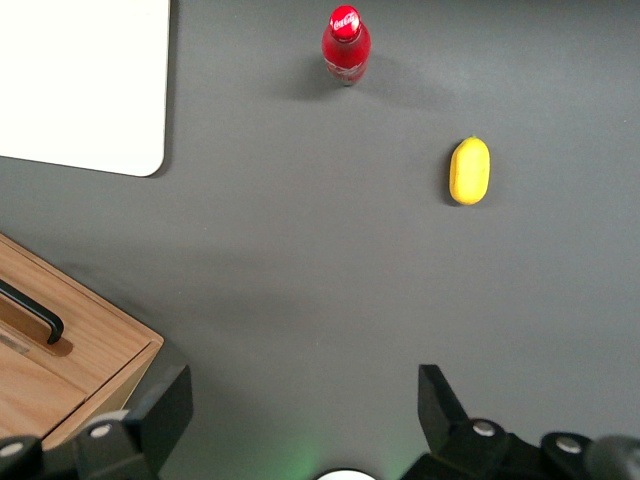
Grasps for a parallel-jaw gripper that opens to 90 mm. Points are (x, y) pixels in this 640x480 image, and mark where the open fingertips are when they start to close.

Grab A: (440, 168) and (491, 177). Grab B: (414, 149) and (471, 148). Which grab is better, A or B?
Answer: A

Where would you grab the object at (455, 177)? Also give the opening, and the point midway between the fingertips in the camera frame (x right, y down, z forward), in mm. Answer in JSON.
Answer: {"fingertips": [[441, 169], [491, 171]], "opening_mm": 66, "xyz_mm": [188, -94, 511]}

